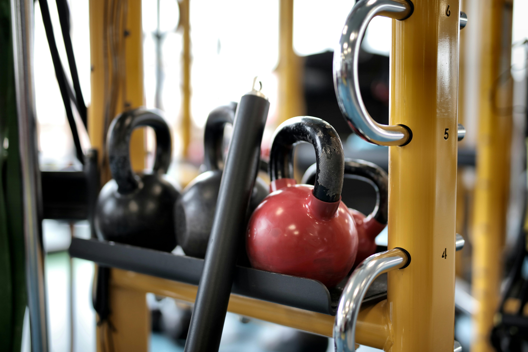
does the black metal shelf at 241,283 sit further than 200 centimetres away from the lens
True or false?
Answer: False.
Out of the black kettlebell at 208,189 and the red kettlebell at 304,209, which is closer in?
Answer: The red kettlebell.
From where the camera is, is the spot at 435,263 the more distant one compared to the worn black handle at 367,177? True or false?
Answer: False.
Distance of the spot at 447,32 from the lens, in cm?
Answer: Approx. 86.2 centimetres.
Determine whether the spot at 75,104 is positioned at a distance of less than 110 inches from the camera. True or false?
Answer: True.
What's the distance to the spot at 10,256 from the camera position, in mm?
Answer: Approx. 1247 millimetres.
